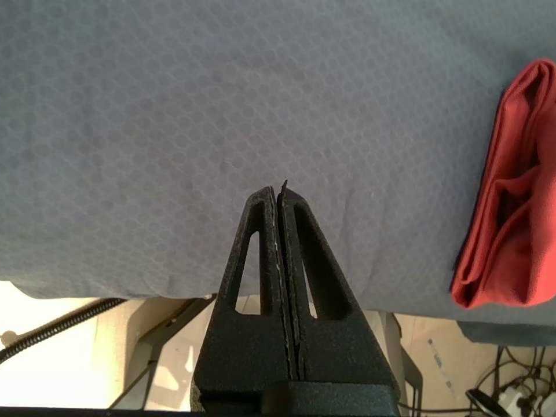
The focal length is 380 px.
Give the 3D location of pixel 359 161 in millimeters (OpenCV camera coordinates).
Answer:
(52, -31, 257)

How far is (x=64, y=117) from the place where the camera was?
187 mm

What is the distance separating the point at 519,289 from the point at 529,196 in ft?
0.22

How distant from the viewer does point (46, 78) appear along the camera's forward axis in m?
0.18

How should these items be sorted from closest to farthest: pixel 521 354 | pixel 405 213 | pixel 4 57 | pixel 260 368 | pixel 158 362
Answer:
pixel 260 368
pixel 4 57
pixel 405 213
pixel 158 362
pixel 521 354

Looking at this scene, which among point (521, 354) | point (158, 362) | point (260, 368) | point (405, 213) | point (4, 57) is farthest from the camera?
point (521, 354)

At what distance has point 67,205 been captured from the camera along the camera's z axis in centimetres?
19.3

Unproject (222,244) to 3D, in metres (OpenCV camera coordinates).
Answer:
(-0.036, 0.023, 0.238)

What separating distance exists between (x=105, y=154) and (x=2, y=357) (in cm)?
58.9

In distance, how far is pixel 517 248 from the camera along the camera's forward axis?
0.28m

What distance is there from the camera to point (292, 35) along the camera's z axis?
242 millimetres

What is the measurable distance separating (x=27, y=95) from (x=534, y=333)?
58.7 centimetres

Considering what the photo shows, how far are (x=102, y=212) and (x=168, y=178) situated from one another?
4.1 centimetres

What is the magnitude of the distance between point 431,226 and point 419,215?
14 mm

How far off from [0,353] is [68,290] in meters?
0.49

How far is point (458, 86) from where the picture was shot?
0.903ft

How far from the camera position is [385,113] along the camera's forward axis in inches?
10.43

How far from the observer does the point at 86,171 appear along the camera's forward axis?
7.63 inches

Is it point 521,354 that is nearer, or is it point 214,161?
point 214,161

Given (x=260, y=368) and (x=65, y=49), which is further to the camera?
(x=65, y=49)

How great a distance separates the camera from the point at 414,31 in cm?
28.1

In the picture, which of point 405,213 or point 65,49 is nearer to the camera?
point 65,49

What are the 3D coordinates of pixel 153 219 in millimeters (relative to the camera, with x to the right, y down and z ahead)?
(-73, 7, 214)
